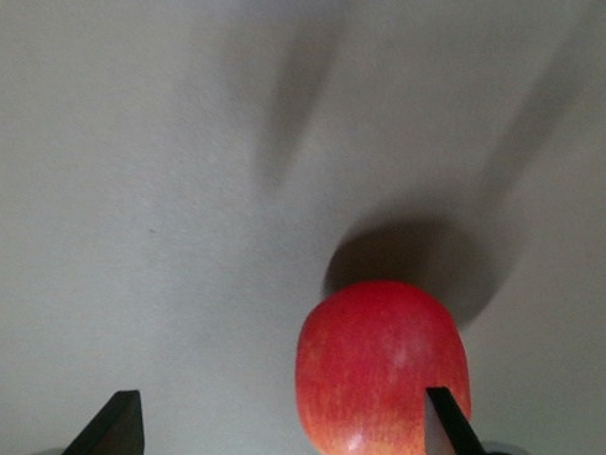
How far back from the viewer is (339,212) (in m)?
0.212

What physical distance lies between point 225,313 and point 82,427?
0.151m

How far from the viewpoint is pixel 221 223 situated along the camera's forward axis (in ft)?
0.718

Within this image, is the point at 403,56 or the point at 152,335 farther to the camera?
the point at 152,335

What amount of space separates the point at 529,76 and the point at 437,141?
1.61 inches

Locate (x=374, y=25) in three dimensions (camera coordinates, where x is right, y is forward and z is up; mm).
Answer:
(26, 170, 73)

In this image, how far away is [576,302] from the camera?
0.226 m

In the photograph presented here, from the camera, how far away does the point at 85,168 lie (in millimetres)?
211

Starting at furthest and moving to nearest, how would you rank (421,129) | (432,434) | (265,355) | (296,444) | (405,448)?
(296,444)
(265,355)
(421,129)
(405,448)
(432,434)

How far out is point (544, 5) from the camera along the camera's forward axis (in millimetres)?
161

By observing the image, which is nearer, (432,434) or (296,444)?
(432,434)

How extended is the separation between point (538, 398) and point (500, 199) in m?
0.131

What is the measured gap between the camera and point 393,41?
0.566 feet

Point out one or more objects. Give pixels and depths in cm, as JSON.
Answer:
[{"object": "red pomegranate", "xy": [381, 376], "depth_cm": 17.0}]

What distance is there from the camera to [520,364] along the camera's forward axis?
0.250m

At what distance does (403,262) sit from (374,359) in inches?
2.46

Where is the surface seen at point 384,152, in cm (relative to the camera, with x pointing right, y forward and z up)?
(3.3, 19.6, 3.1)

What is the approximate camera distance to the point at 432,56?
174mm
